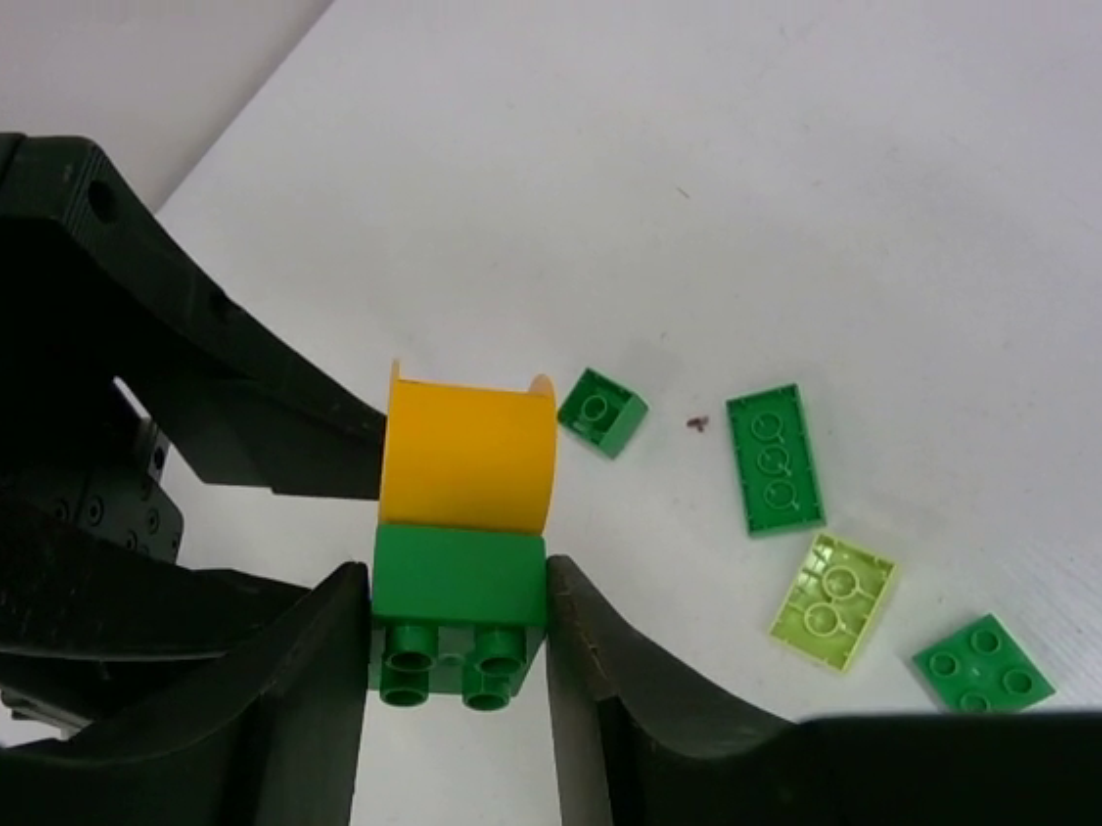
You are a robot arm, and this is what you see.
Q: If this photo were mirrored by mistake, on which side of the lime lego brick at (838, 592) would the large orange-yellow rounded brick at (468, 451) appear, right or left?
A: Right.
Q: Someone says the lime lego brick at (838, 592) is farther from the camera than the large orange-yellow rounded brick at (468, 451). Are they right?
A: Yes.
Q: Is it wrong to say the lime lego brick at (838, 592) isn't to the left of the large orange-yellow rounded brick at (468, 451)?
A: No.
